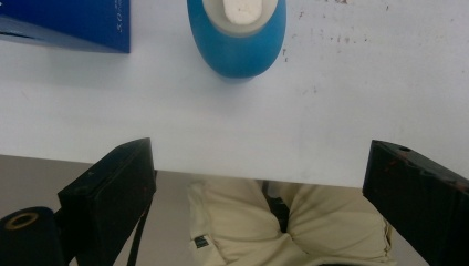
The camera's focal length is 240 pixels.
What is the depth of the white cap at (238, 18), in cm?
10.0
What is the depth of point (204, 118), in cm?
30.1
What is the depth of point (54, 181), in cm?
97.5
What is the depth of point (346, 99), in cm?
30.3
